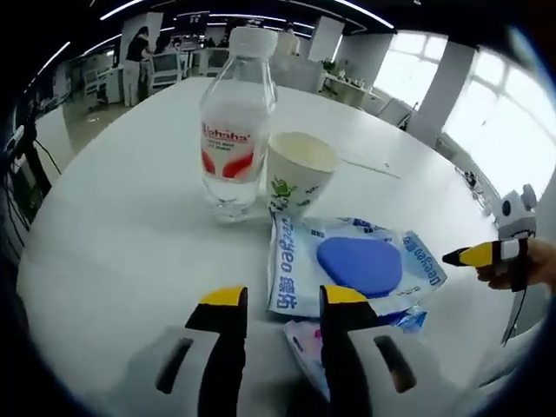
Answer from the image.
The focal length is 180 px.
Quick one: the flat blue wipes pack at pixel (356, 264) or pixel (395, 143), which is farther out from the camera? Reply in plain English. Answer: That's pixel (395, 143).
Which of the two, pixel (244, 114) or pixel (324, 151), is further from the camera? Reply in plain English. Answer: That would be pixel (324, 151).
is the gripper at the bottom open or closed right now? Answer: it's open
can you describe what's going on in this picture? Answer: a gripper is reaching over a white table with a clear water bottle, a paper cup and some blue and white packets on it. at the right, a hand is holding another device with a yellow tip. behind the table there's an office-like room with desks, people and bright windows.
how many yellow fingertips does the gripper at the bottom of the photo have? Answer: two
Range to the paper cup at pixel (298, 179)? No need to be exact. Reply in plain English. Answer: Roughly 160 millimetres from the viewpoint.
